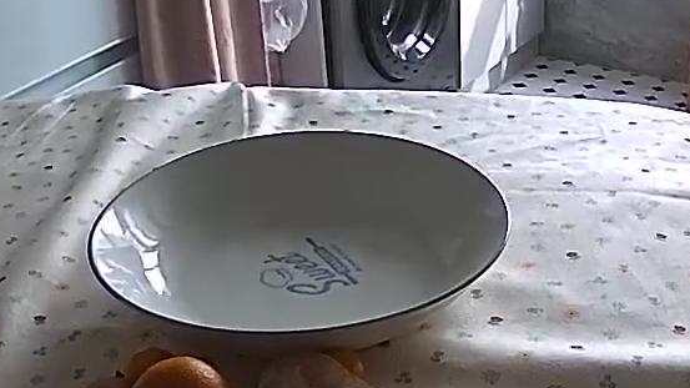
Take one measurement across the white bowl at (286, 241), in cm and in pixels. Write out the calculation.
Actual size ≈ 20.6 cm
Opposite edges: (88, 251), (507, 228)
Apparent size = √((507 − 88)² + (251 − 228)²) = 420 px
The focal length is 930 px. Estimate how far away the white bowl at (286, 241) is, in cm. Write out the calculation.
Depth = focal length × actual size / apparent size = 930 × 20.6 / 420 = 45.6 cm
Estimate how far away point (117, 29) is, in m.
1.397
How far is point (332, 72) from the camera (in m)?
1.927
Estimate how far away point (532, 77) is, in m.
2.718
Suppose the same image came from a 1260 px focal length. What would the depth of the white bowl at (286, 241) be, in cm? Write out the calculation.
Depth = focal length × actual size / apparent size = 1260 × 20.6 / 420 = 61.8 cm
